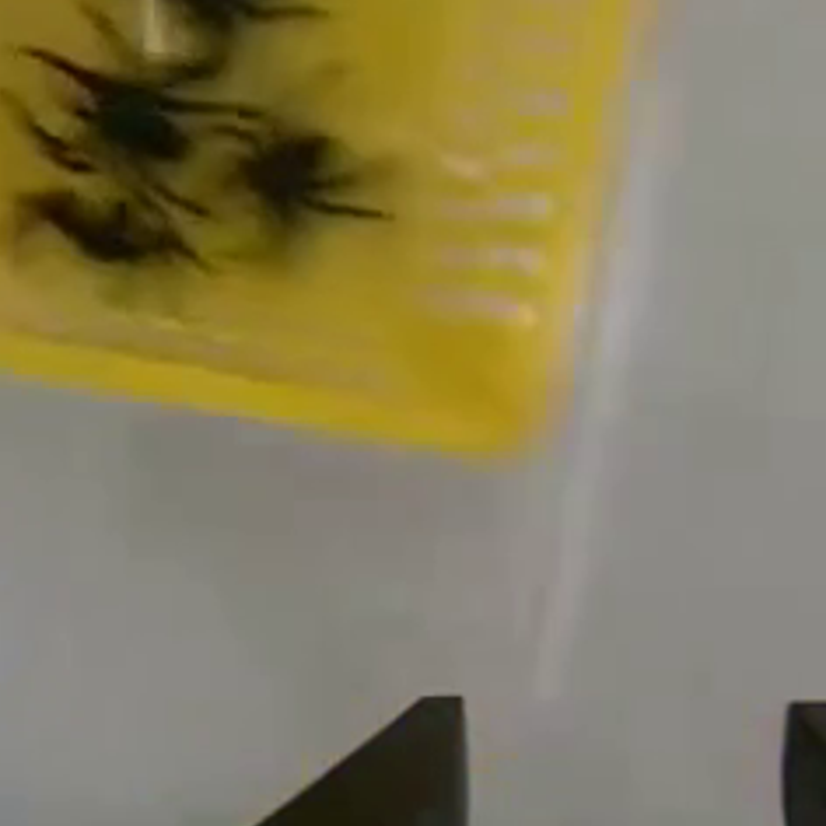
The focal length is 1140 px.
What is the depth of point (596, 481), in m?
0.21
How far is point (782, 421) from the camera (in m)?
0.22
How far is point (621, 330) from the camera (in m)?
0.20
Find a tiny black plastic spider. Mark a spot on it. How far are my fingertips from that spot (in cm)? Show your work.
Where the fingertips would meet: at (633, 751), depth ≈ 11.0 cm
Tiny black plastic spider: at (117, 232), depth ≈ 16.9 cm
Ahead = object depth - fingertip depth = 16.9 - 11.0 = 5.9 cm
Right of the fingertips ≈ -7.2 cm
Down from the fingertips ≈ -6.7 cm
Distance = √(ahead² + right² + down²) = √(5.9² + (-7.2)² + (-6.7)²) = 11.5 cm
